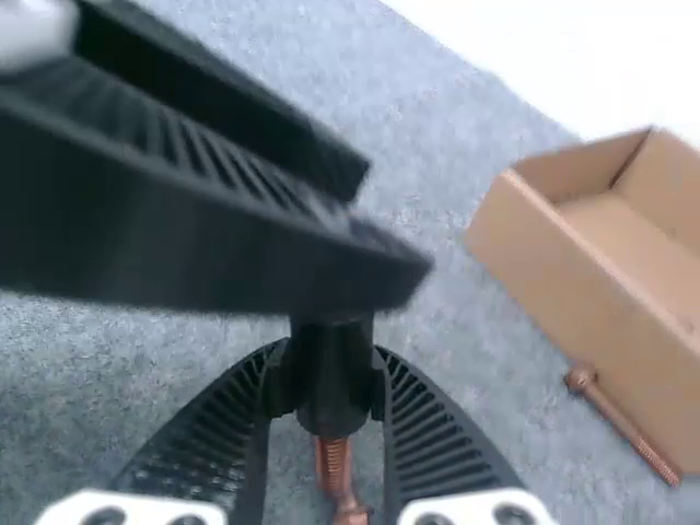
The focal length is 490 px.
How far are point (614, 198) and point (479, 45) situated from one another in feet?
0.761

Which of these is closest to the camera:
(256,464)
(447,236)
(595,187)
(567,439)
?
(256,464)

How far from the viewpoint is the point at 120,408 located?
0.226 m

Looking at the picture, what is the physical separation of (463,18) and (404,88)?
143mm

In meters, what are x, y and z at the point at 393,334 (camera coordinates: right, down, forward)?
(0.019, 0.041, 0.283)

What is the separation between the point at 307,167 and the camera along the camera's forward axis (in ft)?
0.364

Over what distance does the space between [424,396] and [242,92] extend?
7.2cm

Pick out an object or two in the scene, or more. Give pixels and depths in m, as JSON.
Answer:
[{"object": "sleeve", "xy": [329, 377], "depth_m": 0.108}]

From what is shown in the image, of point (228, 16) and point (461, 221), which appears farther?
point (228, 16)

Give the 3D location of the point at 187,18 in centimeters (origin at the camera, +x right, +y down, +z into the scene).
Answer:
(-16.1, -22.8, 46.0)

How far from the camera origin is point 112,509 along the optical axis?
2.70 inches

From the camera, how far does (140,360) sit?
0.793 feet

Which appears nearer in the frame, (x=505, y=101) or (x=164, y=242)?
(x=164, y=242)

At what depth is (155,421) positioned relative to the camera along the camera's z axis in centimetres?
22.5

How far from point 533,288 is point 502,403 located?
77 mm

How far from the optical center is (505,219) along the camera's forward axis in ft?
1.011

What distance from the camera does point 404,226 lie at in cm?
34.4

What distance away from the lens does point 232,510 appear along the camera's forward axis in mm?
74
